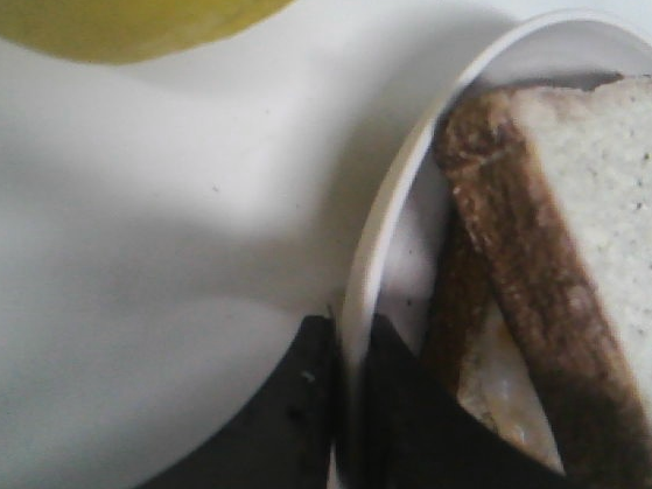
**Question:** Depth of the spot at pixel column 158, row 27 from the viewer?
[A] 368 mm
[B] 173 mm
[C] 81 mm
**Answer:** [C]

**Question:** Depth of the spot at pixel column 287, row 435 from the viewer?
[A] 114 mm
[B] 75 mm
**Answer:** [B]

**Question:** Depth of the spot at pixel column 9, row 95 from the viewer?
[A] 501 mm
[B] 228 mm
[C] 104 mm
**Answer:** [C]

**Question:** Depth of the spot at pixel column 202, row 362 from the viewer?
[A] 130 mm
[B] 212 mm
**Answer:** [A]

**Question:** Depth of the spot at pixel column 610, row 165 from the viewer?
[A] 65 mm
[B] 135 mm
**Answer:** [B]

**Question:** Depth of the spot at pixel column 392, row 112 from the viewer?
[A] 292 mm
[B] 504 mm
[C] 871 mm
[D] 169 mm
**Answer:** [D]

